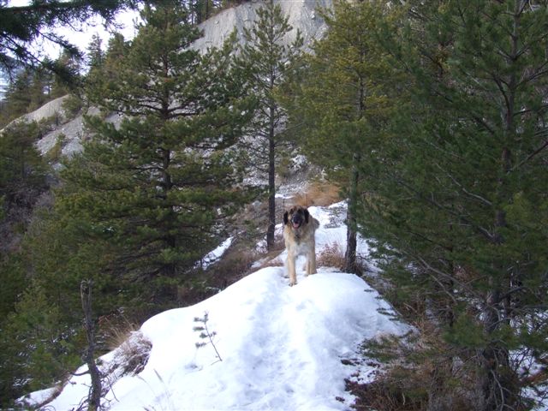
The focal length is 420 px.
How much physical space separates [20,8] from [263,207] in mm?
17797

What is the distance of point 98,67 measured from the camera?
4.89 m

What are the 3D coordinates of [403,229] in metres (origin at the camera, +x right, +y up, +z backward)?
(1.28, -0.23, -4.16)

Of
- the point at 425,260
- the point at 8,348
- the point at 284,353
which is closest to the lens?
the point at 425,260

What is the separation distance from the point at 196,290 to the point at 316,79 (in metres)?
7.20

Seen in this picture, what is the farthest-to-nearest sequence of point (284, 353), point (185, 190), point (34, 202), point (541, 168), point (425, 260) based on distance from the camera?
point (34, 202)
point (185, 190)
point (284, 353)
point (425, 260)
point (541, 168)

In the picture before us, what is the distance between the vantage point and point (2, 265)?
1256 centimetres

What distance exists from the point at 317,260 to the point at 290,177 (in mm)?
16427

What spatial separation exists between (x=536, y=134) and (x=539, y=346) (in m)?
1.83

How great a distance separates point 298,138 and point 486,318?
484 inches

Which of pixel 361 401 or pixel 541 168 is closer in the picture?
pixel 541 168

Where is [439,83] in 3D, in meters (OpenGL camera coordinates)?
(1.58, 1.16, -4.02)

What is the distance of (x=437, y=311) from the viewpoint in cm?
529

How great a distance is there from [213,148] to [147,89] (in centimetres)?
251

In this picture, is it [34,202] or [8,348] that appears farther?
[34,202]

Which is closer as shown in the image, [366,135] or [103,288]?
[366,135]

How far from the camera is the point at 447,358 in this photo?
13.3ft

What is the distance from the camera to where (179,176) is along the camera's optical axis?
12.3 metres

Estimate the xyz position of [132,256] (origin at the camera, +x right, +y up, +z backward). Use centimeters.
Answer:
(-426, -153, -1266)

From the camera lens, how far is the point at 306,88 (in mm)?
8977

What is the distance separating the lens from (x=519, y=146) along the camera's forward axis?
11.8ft

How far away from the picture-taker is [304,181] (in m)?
24.8

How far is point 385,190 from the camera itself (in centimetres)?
430
